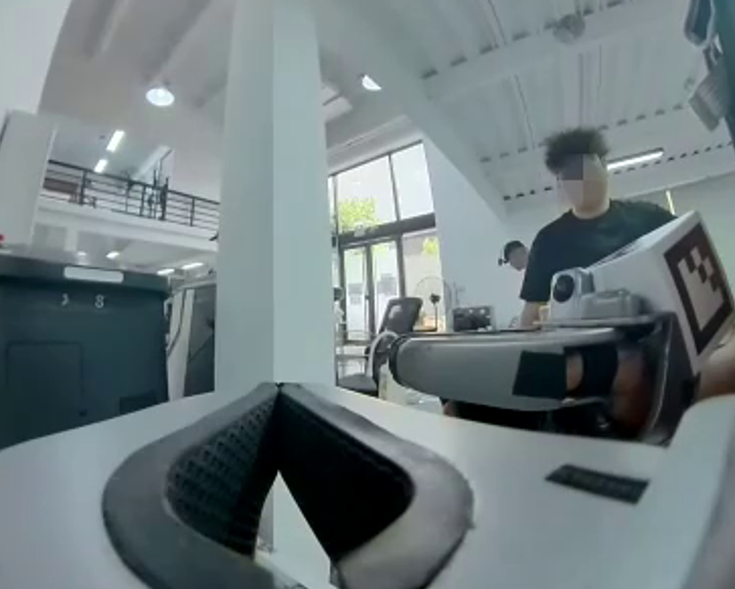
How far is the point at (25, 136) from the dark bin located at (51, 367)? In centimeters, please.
They're about 140.7 centimeters apart.
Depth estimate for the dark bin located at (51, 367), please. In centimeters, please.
About 41.1 centimeters.
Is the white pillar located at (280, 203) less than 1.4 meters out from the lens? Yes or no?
Yes.
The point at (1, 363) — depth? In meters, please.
Its depth is about 0.317 meters.
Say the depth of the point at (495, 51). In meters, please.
Roughly 1.738 meters.
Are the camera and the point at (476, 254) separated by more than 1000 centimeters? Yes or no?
No.
